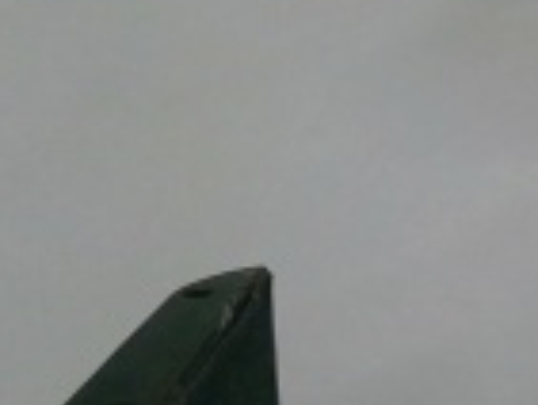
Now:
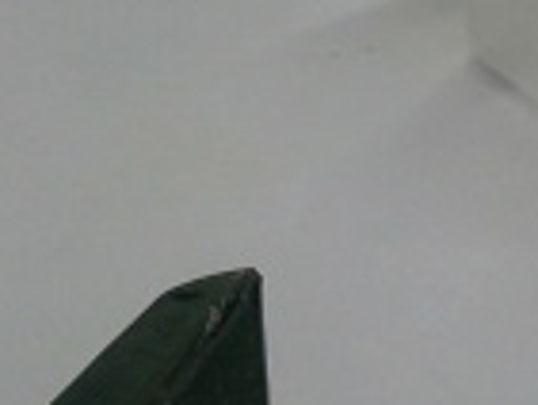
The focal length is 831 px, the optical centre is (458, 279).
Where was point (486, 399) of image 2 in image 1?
[510, 327]
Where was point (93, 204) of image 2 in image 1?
[83, 103]
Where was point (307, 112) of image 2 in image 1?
[318, 9]
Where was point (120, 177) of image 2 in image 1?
[113, 74]
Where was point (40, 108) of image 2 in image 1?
out of view
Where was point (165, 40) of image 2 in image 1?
out of view
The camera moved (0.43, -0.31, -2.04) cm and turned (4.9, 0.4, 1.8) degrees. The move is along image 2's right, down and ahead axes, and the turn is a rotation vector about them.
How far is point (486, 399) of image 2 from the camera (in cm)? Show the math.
Same point in image 1: (510, 327)
Lens distortion: small
Corrected for the turn = (510, 327) rotated by (-4.9, -0.4, -1.8) degrees = (507, 397)
Parallax in x = 507 - 486 = 21 px
Pixels from centre = 507 - 458 = 49 px
Depth = (focal length · move right - pixels from centre · move ahead) / parallax = (831 · 0.43 - 49 · (-2.04)) / 21 = (357.33 - (-99.96)) / 21 = 457.29 / 21 = 21.8 cm
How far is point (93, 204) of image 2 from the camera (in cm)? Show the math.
Same point in image 1: (83, 103)
Lens distortion: small
Corrected for the turn = (83, 103) rotated by (-4.9, -0.4, -1.8) degrees = (77, 187)
Parallax in y = 187 - 204 = -17 px
Pixels from centre = 187 - 279 = -92 px
Depth = (focal length · move down - pixels from centre · move ahead) / parallax = (831 · (-0.31) - (-92) · (-2.04)) / (-17) = (-257.61 - 187.68) / (-17) = -445.29 / (-17) = 26.2 cm
